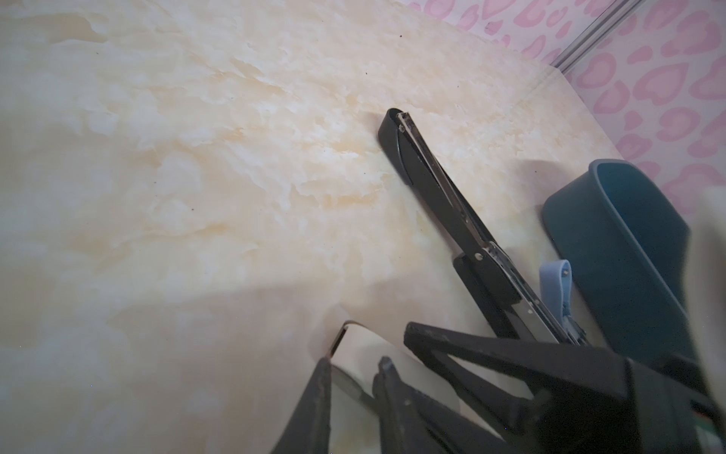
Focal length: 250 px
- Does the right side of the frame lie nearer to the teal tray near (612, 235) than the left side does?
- yes
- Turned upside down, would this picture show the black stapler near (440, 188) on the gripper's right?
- no
